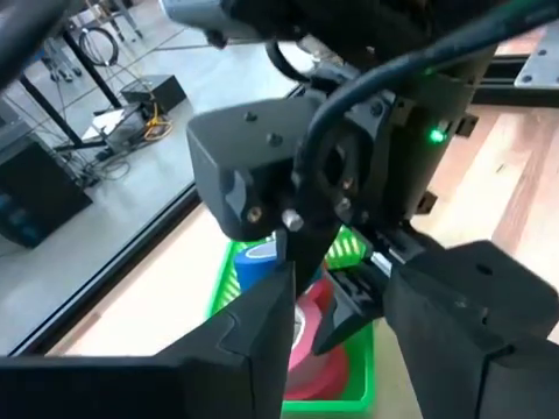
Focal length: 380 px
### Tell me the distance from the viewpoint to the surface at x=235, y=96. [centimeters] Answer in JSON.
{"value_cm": 319.3}

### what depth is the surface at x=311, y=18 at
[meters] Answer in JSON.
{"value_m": 0.105}

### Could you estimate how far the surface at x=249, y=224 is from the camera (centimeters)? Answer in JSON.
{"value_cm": 13.5}

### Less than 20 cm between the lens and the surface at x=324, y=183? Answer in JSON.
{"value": true}

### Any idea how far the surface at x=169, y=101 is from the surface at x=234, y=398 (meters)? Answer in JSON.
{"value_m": 3.688}

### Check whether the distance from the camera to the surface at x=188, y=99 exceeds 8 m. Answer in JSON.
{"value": false}

